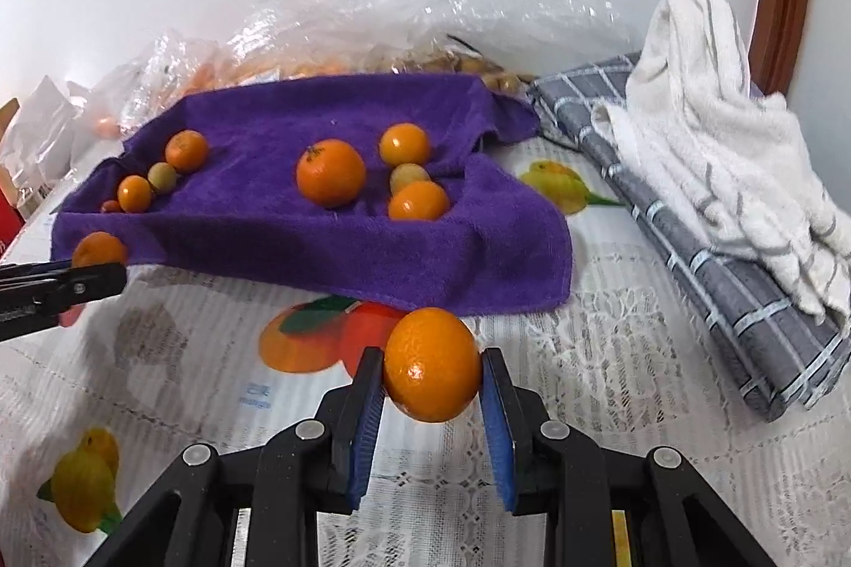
**What gripper opening do I need for the small orange @ column 432, row 366?**
~0.029 m.

**Could you check which is nearer to the camera, the small orange @ column 432, row 366 or the grey checked cloth @ column 722, row 289?**
The small orange.

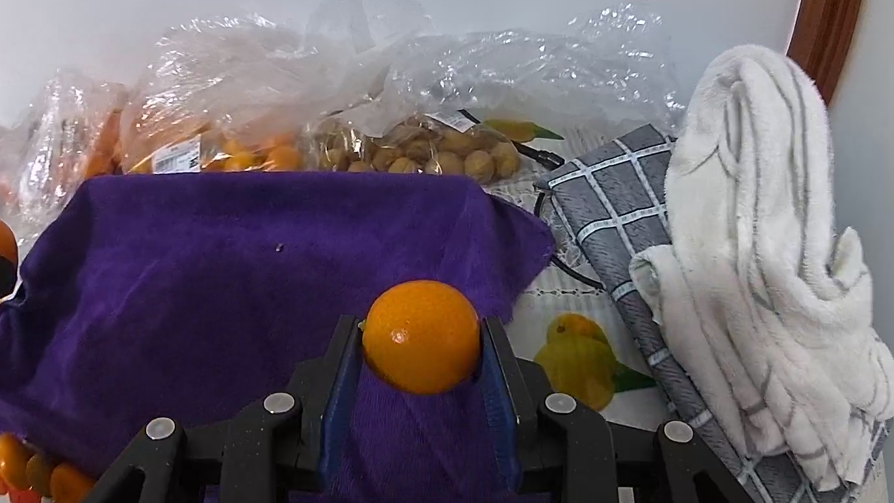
**Could you check which is nearer to the camera, the grey checked cloth @ column 607, row 195 or the white towel @ column 759, row 301?**
The white towel.

